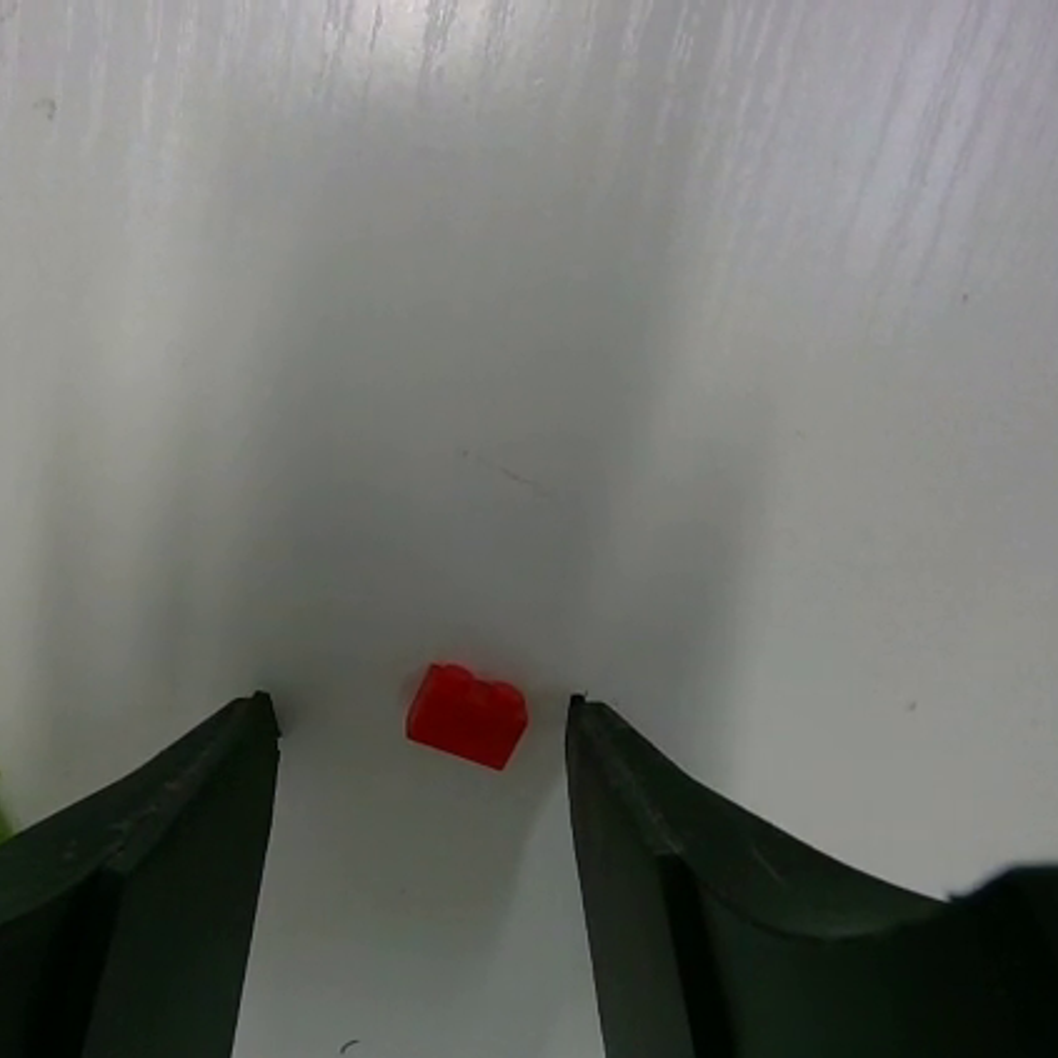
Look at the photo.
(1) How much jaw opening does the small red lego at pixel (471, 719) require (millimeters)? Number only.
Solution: 12
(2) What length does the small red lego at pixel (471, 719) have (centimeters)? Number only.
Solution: 1.7
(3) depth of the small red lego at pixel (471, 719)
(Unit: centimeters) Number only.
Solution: 14.9
